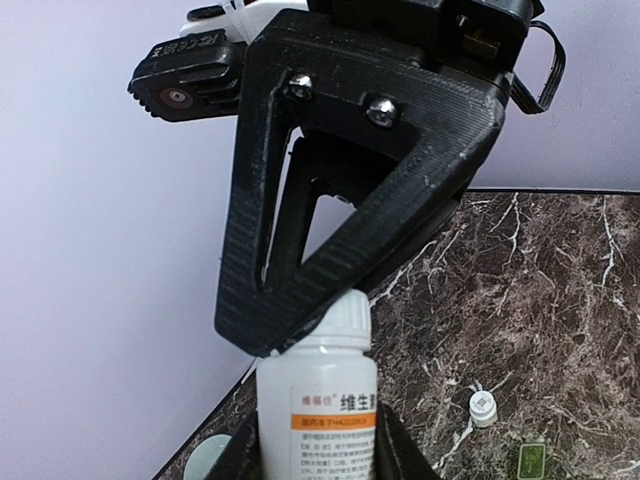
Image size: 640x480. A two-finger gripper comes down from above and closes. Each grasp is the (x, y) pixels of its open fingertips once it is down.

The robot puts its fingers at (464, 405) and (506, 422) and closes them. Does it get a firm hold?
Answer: Yes

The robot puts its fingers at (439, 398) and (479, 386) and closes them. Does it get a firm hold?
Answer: No

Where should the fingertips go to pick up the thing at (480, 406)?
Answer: [[464, 421], [504, 405]]

